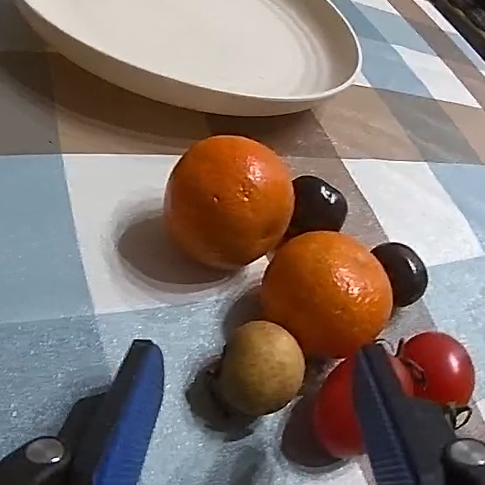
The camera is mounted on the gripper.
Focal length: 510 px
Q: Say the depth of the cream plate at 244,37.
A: 31.2 cm
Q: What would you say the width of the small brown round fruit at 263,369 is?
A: 2.7 cm
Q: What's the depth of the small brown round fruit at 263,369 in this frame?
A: 15.3 cm
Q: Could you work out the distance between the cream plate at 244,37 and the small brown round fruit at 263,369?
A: 22.8 cm
